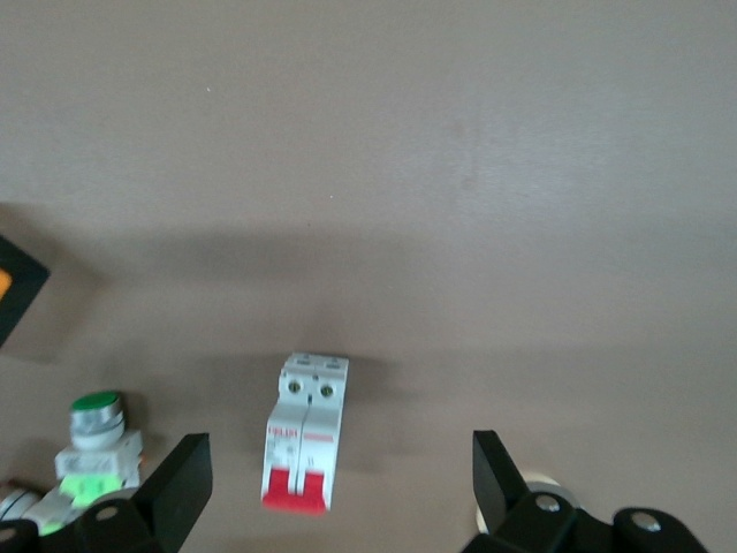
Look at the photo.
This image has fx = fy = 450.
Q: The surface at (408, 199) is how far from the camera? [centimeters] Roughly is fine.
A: Approximately 27 cm.
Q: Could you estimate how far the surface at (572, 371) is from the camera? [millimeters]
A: Approximately 285 mm.
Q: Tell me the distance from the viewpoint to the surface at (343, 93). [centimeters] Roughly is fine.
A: Approximately 26 cm.
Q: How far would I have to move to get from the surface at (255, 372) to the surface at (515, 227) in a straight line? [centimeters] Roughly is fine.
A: Approximately 19 cm.
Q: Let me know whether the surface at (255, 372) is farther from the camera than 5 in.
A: Yes.
